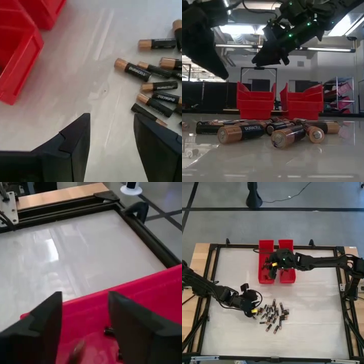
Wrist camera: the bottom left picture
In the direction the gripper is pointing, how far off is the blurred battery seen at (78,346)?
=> Looks like 94 millimeters.
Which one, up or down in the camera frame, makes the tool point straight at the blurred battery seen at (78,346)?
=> Down in the wrist-cam view.
